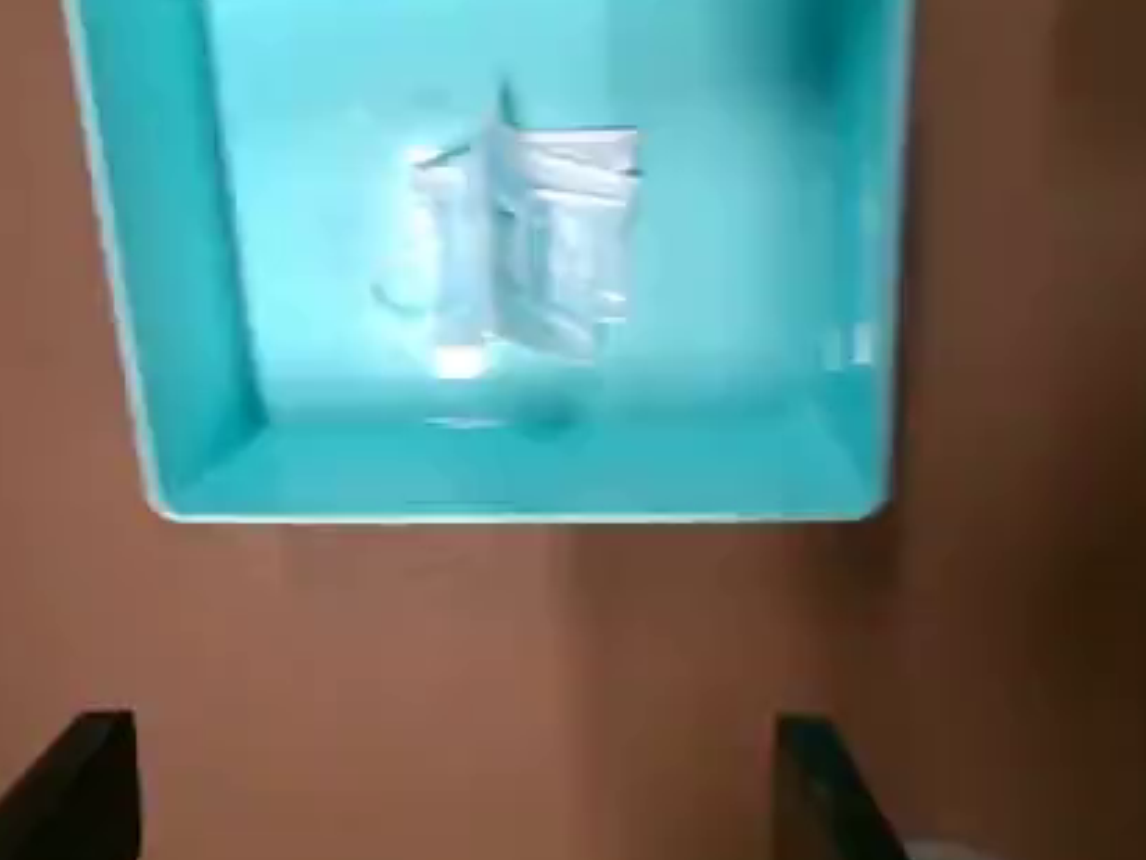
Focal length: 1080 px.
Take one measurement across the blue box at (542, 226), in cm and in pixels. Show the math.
Real span ≈ 32.2 cm
Opposite edges: (106, 250), (900, 207)
Apparent span = √((900 − 106)² + (250 − 207)²) = 795 px
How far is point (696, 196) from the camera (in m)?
0.516
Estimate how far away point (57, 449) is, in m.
0.594
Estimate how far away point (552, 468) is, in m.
0.513
